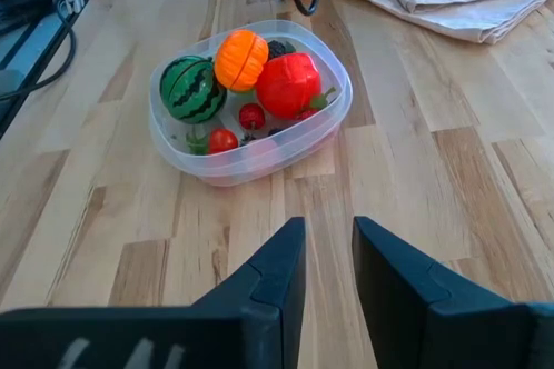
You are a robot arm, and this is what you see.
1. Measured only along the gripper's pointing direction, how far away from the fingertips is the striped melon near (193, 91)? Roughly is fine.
Looks like 0.21 meters.
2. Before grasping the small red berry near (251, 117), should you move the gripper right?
No
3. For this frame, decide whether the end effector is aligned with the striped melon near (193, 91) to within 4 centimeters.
No
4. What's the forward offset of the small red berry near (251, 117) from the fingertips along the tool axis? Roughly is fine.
Close to 0.22 meters.
